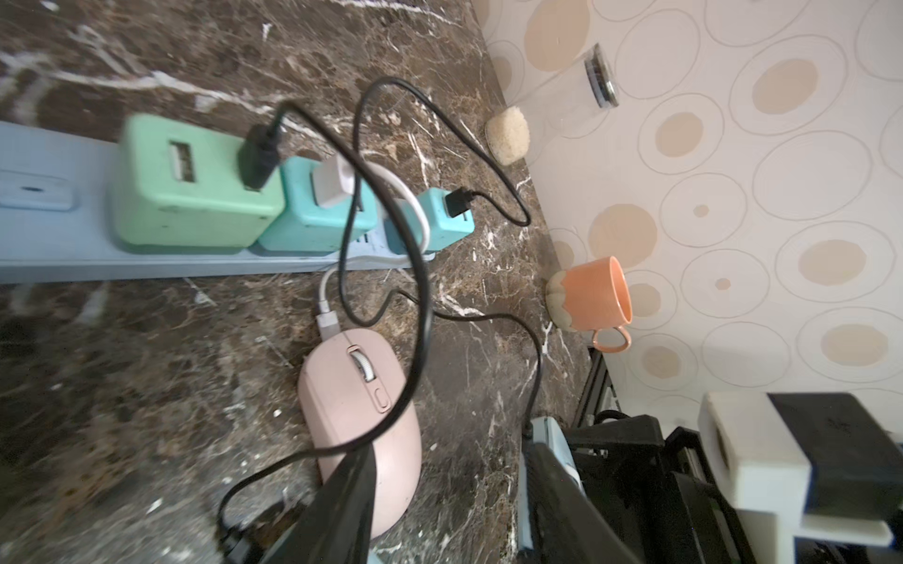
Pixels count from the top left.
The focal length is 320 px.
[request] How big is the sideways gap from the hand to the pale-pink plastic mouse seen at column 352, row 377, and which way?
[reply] Maybe 2.0 in left.
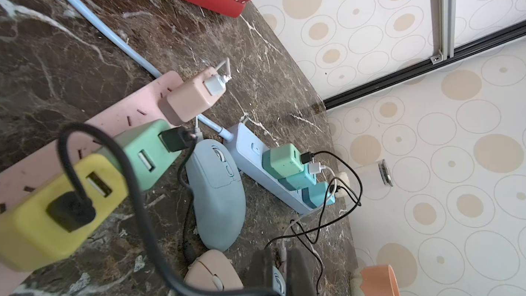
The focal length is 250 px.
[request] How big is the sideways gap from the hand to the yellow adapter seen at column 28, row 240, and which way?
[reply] Maybe 3.6 in left.
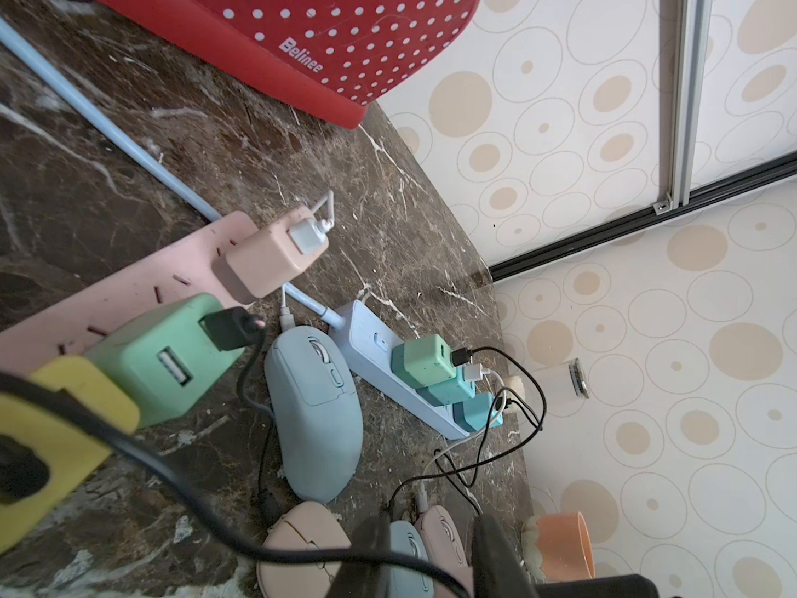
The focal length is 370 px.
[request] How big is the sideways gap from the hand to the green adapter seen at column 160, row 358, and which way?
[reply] Maybe 3.3 in left.
